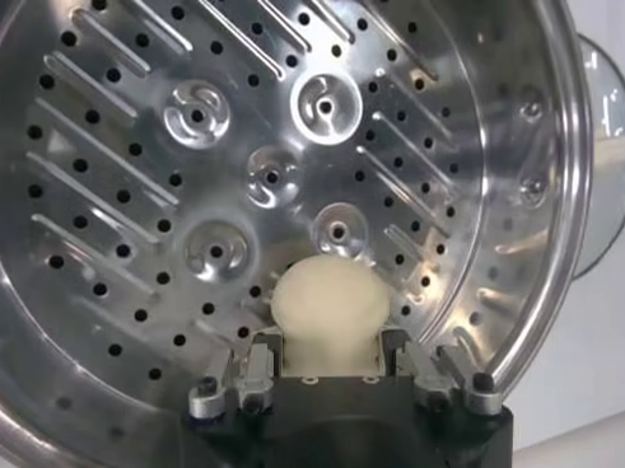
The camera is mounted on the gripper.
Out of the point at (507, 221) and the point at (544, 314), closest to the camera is the point at (544, 314).
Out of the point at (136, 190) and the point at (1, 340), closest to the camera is the point at (1, 340).
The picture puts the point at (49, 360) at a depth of 20.7cm.
